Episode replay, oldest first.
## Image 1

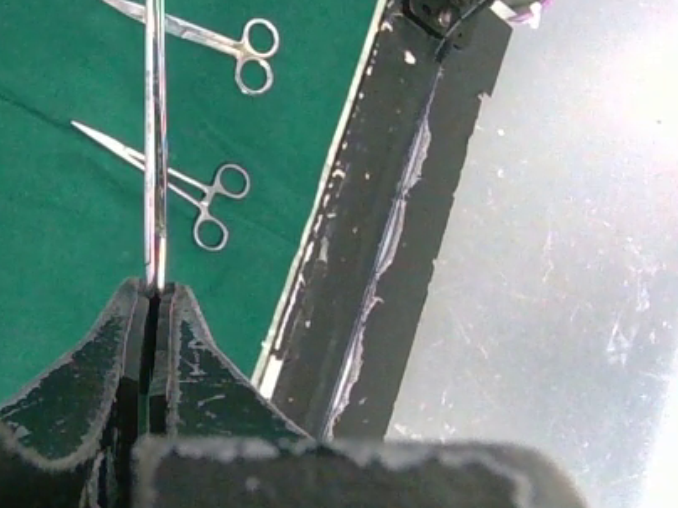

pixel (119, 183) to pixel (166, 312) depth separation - 31 cm
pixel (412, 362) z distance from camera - 58 cm
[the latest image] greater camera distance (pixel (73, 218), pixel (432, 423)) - pixel (432, 423)
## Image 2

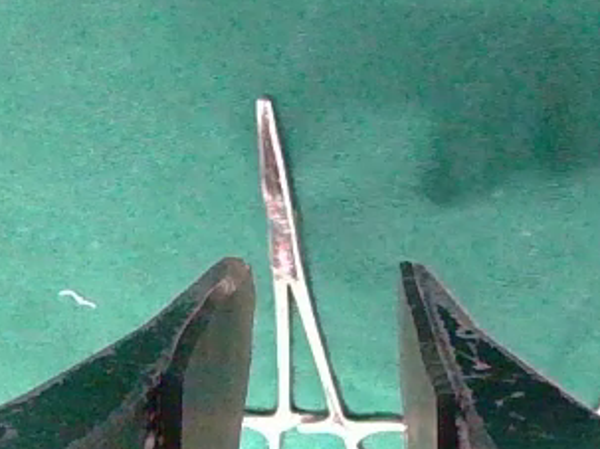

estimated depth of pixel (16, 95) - 16 cm
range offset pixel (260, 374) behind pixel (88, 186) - 4 cm
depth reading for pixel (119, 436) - 8 cm
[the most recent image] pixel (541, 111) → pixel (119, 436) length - 10 cm
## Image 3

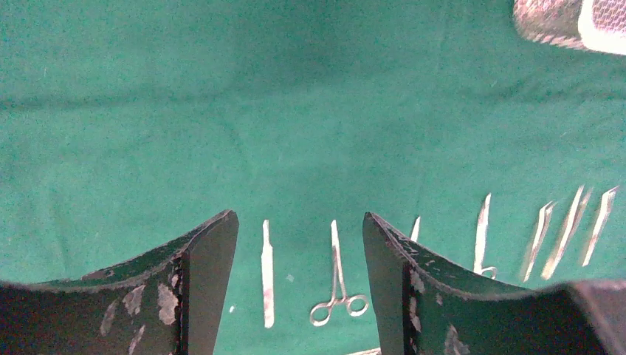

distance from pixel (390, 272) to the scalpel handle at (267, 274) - 23 cm
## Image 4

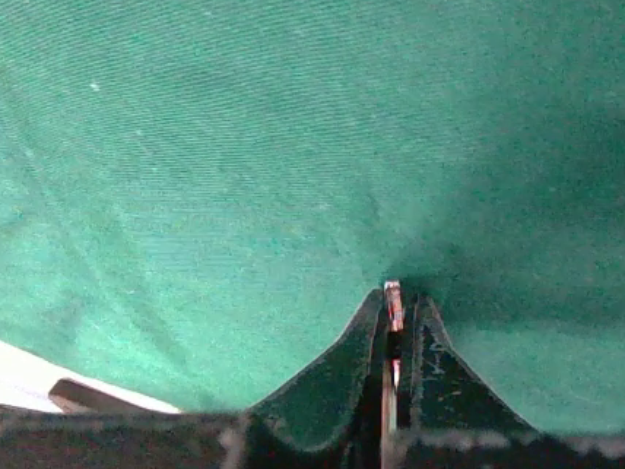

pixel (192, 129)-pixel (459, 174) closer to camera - pixel (459, 174)
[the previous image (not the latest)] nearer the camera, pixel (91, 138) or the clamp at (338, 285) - pixel (91, 138)
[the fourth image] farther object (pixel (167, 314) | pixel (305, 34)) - pixel (167, 314)
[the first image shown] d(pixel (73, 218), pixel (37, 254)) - 3 cm
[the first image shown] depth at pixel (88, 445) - 7 cm
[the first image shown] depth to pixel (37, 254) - 40 cm
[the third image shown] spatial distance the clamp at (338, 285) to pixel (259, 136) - 18 cm
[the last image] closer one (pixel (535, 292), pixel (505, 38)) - pixel (505, 38)
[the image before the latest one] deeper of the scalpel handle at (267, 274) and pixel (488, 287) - the scalpel handle at (267, 274)
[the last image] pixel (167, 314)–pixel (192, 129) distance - 10 cm
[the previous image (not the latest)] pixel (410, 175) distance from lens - 30 cm
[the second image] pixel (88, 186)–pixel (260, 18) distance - 5 cm
